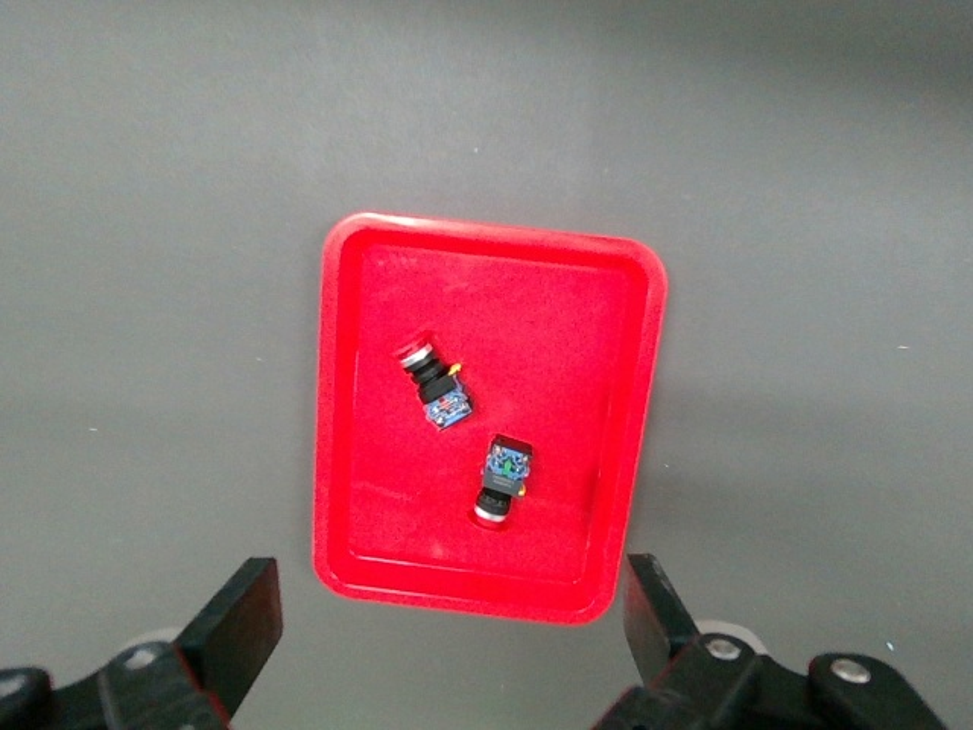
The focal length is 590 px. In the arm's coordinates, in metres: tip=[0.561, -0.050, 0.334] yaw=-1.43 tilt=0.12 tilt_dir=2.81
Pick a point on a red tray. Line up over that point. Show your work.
Red tray: at (549, 315)
Spot straight below the gripper: (500, 368)
Error right in the picture ~ 0.042 m
Error up in the picture ~ 0.045 m
Picture right, in the arm's axes = (cos(yaw), sin(yaw)) = (cos(-1.43), sin(-1.43)) = (0.140, -0.990)
Picture up, in the arm's axes = (-sin(yaw), cos(yaw)) = (0.990, 0.140)
Move = error right * picture right + error up * picture up = 0.042 * (0.140, -0.990) + 0.045 * (0.990, 0.140) = (0.050, -0.035) m
Goal = tip + move = (0.561, -0.050) + (0.050, -0.035) = (0.611, -0.085) m
Length of the move = sqrt(0.050**2 + (-0.035)**2) = 0.061 m
Lined up before the move (within 0.02 m)? 0.061 >= 0.02, so no
